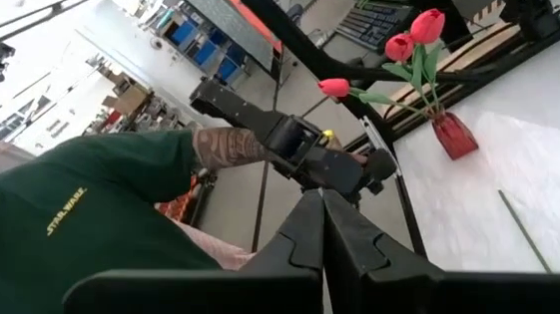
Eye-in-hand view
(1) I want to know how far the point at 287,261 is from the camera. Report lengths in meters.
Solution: approx. 0.061 meters
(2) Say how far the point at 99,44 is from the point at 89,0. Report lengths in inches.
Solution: approx. 19.4 inches
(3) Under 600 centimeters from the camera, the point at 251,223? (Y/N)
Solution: Y
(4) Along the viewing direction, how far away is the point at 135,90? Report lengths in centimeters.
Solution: approx. 390.9 centimeters
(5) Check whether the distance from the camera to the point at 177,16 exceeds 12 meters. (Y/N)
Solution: N
